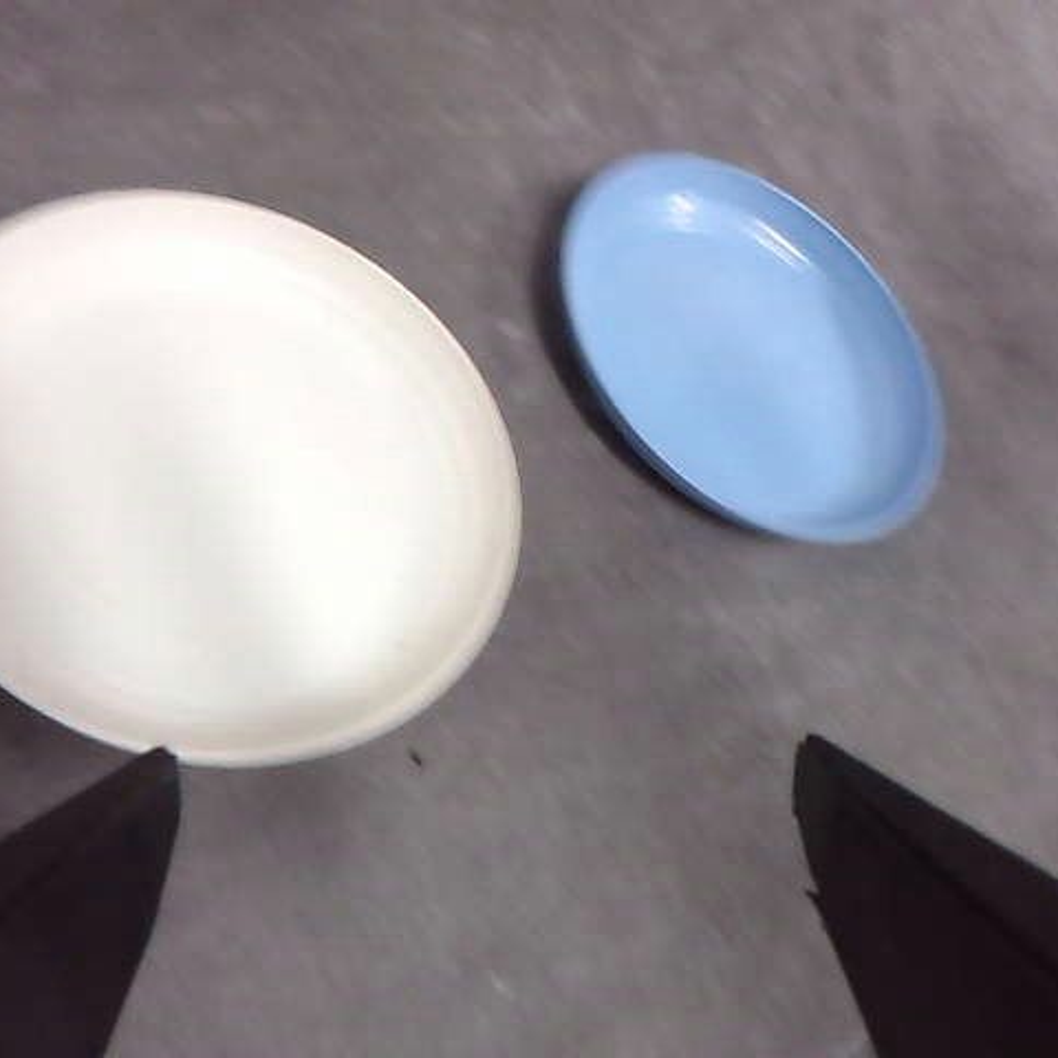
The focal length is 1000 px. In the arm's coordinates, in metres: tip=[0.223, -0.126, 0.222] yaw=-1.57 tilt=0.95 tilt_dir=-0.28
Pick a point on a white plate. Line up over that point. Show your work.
White plate: at (192, 472)
Where the gripper would land: (239, 984)
Gap right in the picture ≈ -0.037 m
Gap up in the picture ≈ 0.155 m
Picture right, in the arm's axes = (cos(yaw), sin(yaw)) = (cos(-1.57), sin(-1.57)) = (0.001, -1.000)
Picture up, in the arm's axes = (-sin(yaw), cos(yaw)) = (1.000, 0.001)
Move = gap right × picture right + gap up × picture up = -0.037 × (0.001, -1.000) + 0.155 × (1.000, 0.001) = (0.155, 0.037) m
Goal = tip + move = (0.223, -0.126) + (0.155, 0.037) = (0.378, -0.089) m
Length of the move = √(0.155² + 0.037²) = 0.159 m
Lined up already (within 0.02 m)? 0.159 ≥ 0.02, so no
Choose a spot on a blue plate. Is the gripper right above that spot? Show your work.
Blue plate: at (754, 358)
Where the gripper would land: (239, 984)
Gap right in the picture ≈ 0.210 m
Gap up in the picture ≈ 0.282 m
Picture right, in the arm's axes = (cos(yaw), sin(yaw)) = (cos(-1.57), sin(-1.57)) = (0.001, -1.000)
Picture up, in the arm's axes = (-sin(yaw), cos(yaw)) = (1.000, 0.001)
Move = gap right × picture right + gap up × picture up = 0.210 × (0.001, -1.000) + 0.282 × (1.000, 0.001) = (0.282, -0.210) m
Goal = tip + move = (0.223, -0.126) + (0.282, -0.210) = (0.505, -0.336) m
Length of the move = √(0.282² + (-0.210)²) = 0.352 m
Lined up (within 0.02 m)? 0.352 ≥ 0.02, so no
